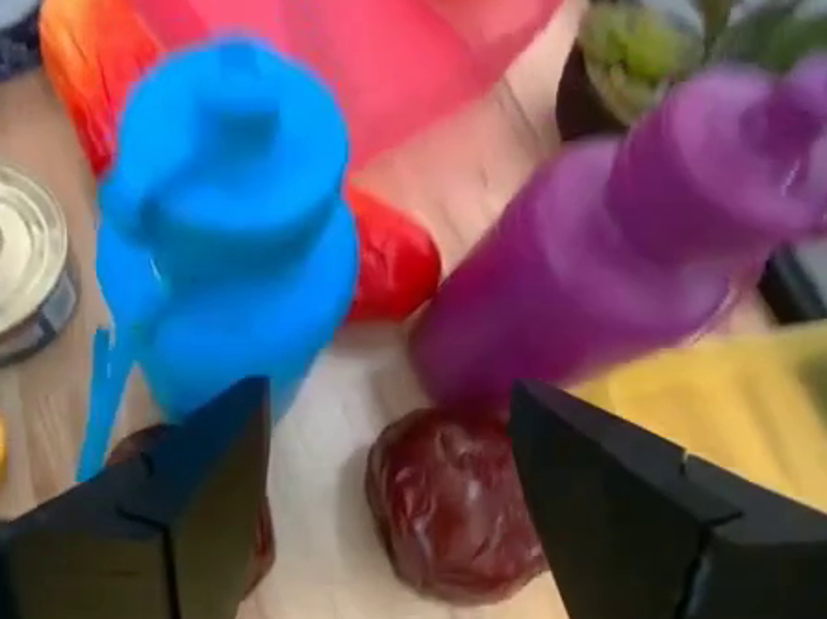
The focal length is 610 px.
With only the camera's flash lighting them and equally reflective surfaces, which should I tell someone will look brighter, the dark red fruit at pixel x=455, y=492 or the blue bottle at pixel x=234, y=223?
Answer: The blue bottle.
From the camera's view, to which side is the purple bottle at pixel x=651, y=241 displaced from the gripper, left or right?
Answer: Right.
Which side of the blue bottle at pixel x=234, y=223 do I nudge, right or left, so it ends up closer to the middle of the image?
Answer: Left.
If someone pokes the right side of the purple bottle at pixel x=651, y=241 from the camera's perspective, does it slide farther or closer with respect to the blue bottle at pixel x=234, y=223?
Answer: Closer.
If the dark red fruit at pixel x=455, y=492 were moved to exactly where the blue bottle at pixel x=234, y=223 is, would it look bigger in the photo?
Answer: Yes.
